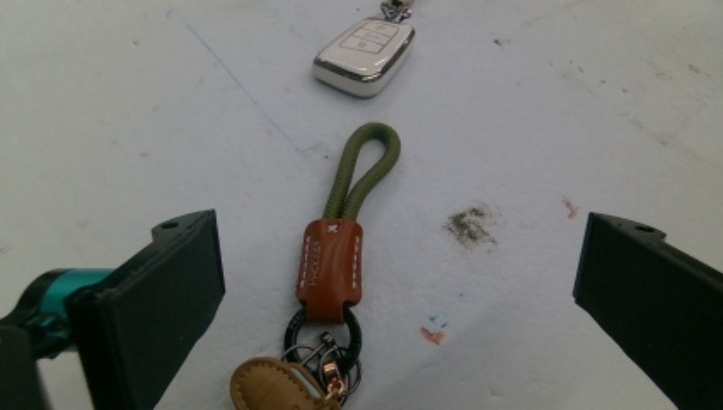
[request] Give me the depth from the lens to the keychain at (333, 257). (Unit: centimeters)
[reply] 13.4
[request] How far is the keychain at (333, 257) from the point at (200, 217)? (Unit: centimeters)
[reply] 5.6
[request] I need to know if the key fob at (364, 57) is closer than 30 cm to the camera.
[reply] Yes
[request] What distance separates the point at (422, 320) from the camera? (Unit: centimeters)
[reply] 13.9
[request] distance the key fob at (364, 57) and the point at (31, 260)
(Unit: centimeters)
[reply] 17.2
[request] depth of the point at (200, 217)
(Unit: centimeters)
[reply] 8.8
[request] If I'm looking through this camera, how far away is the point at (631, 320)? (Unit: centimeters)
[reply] 7.8
